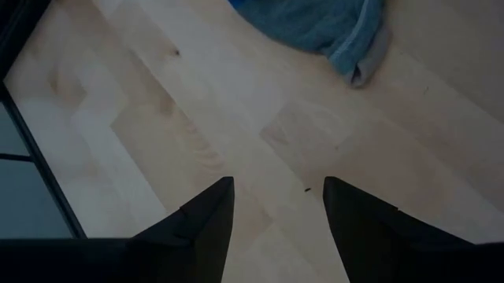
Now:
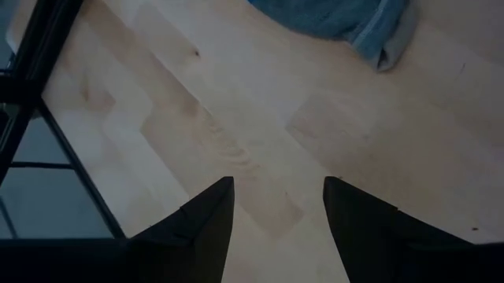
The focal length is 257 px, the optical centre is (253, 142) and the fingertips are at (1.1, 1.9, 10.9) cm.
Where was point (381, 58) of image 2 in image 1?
[355, 75]
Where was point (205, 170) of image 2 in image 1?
[177, 172]
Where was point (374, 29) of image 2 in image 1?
[350, 47]
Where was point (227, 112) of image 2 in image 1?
[203, 114]
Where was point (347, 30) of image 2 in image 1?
[325, 45]
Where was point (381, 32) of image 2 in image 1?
[356, 51]
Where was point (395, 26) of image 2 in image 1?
[369, 46]
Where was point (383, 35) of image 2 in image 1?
[357, 54]
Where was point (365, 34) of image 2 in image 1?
[341, 51]
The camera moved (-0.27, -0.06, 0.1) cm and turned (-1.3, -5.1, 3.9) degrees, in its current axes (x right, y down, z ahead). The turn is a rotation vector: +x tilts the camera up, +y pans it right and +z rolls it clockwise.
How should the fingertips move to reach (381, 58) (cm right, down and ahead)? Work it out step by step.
Same point in image 1: (355, 75)
Lens distortion: small
Corrected for the turn = (355, 75) rotated by (1.3, 5.1, -3.9) degrees = (378, 58)
Shift in x = 378 - 381 = -3 px, too small to triangulate
Depth by eye ≈ 19.4 cm
Right of the camera ≈ 9.8 cm
Down from the camera ≈ -6.5 cm
From the fingertips = (right, down, depth) - fingertips = (9.8, -6.5, 19.4) - (1.1, 1.9, 10.9) = (8.7, -8.4, 8.5) cm
If I closed now, would that point be between the fingertips? no
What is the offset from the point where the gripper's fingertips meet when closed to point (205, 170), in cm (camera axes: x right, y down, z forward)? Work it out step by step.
Same point in image 1: (177, 172)
Lens distortion: small
Corrected for the turn = (177, 172) rotated by (1.3, 5.1, -3.9) degrees = (203, 170)
Shift in x = 203 - 205 = -2 px, too small to triangulate
Depth by eye ≈ 27.7 cm
Right of the camera = (x - centre x) × depth / focal length = (205 - 253) × 27.7 / 257 = -5.2 cm
Down from the camera = (y - centre y) × depth / focal length = (170 - 142) × 27.7 / 257 = 3.0 cm
From the fingertips = (right, down, depth) - fingertips = (-5.2, 3.0, 27.7) - (1.1, 1.9, 10.9) = (-6.3, 1.1, 16.8) cm
If I closed now, would that point be between the fingertips? no
